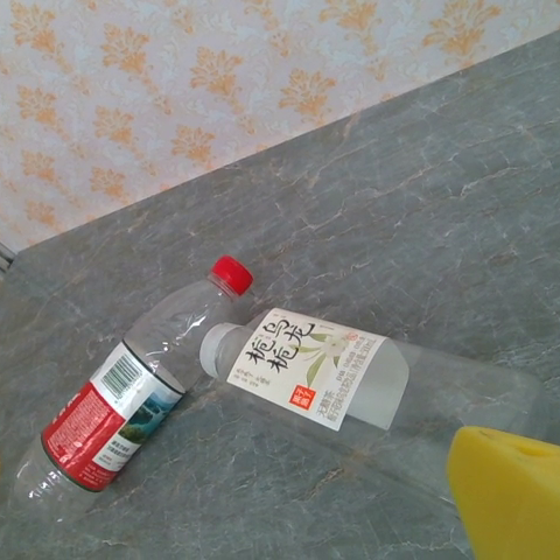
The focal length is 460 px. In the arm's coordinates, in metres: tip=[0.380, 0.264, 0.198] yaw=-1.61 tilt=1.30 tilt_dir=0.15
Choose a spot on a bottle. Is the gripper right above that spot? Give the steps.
Bottle: at (77, 455)
Where the gripper would land: below the image
Gap right in the image ~ -0.196 m
Gap up in the image ~ 0.089 m
Image right, in the arm's axes = (cos(yaw), sin(yaw)) = (cos(-1.61), sin(-1.61)) = (-0.039, -0.999)
Image up, in the arm's axes = (-sin(yaw), cos(yaw)) = (0.999, -0.039)
Move = gap right * image right + gap up * image up = -0.196 * (-0.039, -0.999) + 0.089 * (0.999, -0.039) = (0.097, 0.192) m
New position = tip + move = (0.380, 0.264) + (0.097, 0.192) = (0.477, 0.456) m
Length of the move = sqrt(0.097**2 + 0.192**2) = 0.215 m
Lined up (within 0.02 m)? 0.215 >= 0.02, so no
